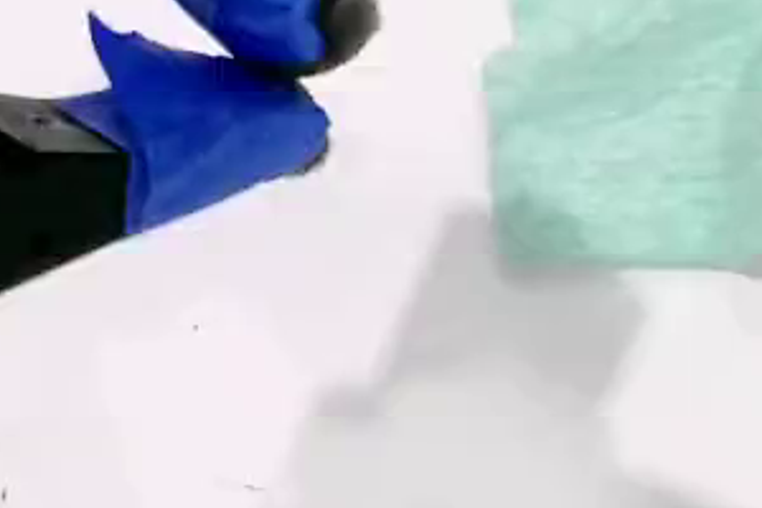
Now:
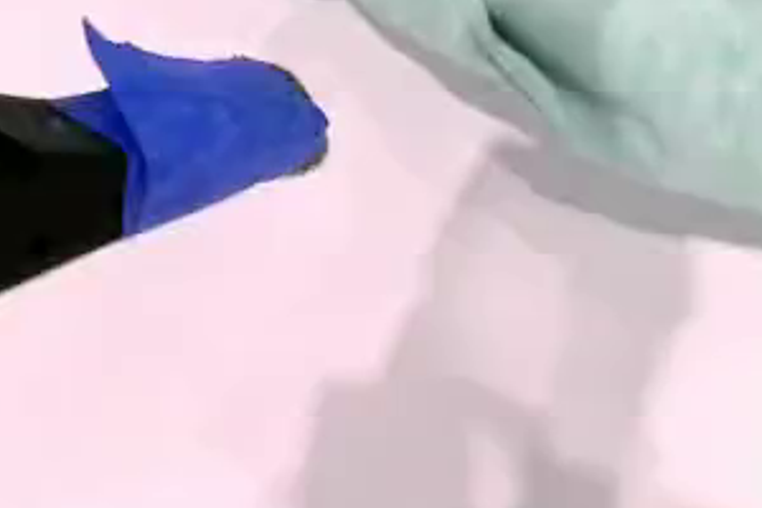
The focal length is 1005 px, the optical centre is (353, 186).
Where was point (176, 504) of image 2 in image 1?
[508, 412]
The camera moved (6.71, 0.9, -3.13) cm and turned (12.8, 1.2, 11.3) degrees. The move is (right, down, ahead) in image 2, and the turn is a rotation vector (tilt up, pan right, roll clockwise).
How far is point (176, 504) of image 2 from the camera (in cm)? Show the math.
Match in image 1: (508, 412)
Lens distortion: small
With the camera's turn undone = (508, 412) rotated by (-12.8, -1.2, -11.3) degrees = (565, 625)
Disparity in x = 565 − 176 = 389 px
Pixels from centre = 565 − 353 = 212 px
Depth = (focal length × move right − pixels from centre × move ahead) ÷ disparity = (1005 × 6.71 − 212 × (-3.13)) ÷ 389 = (6743.55 − (-663.56)) ÷ 389 = 7407.11 ÷ 389 = 19.0 cm
